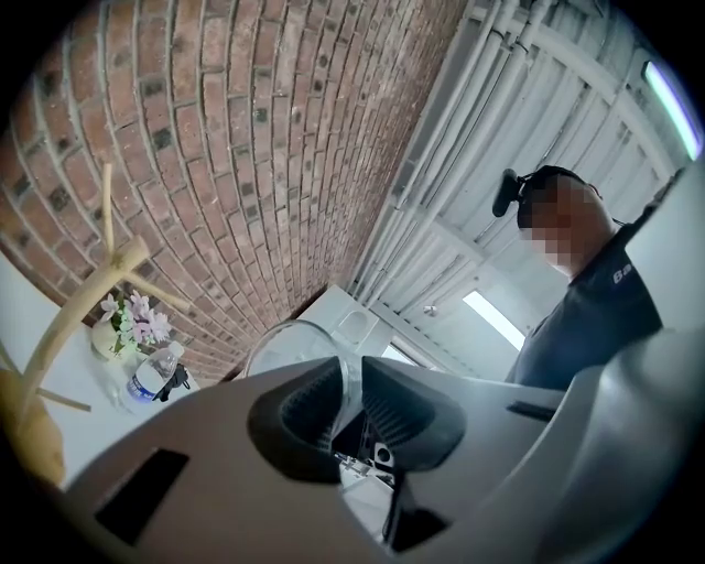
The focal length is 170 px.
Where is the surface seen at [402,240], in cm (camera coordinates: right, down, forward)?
(53.4, -42.0, 168.1)

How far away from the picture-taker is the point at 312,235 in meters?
0.875

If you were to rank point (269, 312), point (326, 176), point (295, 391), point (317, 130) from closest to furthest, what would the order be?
point (295, 391), point (317, 130), point (326, 176), point (269, 312)

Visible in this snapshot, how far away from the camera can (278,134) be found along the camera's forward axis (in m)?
0.353

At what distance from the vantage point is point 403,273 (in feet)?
8.069

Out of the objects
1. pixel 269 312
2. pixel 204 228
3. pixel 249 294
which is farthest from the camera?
pixel 269 312

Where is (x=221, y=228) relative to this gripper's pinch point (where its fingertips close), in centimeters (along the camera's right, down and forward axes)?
(-39.4, -20.8, 29.9)

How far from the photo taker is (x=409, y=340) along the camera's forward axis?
10.166ft

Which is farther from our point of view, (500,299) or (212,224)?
(500,299)

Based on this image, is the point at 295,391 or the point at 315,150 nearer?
the point at 295,391

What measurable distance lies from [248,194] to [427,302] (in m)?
2.699

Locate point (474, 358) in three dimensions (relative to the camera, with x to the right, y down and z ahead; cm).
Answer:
(242.8, 155.4, 268.3)

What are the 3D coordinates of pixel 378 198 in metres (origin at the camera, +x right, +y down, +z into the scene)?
(0.229, -0.706, 1.339)

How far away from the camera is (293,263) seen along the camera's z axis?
900mm

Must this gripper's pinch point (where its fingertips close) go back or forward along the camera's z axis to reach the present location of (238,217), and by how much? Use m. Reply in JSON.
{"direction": "forward", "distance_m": 0.327}

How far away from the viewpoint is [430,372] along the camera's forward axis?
0.253ft

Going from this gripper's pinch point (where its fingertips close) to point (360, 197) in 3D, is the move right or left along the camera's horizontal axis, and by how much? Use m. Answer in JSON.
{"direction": "right", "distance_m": 0.052}

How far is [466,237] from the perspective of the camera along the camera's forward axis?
151.5 cm

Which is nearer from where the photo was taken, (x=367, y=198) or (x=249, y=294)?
(x=249, y=294)

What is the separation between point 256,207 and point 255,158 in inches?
6.27

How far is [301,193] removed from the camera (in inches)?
23.55

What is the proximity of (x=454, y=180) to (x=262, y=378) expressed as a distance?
149.0 cm

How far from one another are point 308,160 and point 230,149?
0.290m

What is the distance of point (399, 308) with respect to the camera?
3.090m

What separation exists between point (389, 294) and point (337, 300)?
5.365 ft

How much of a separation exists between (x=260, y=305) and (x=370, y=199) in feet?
3.535

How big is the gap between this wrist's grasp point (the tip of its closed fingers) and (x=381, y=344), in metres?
3.086
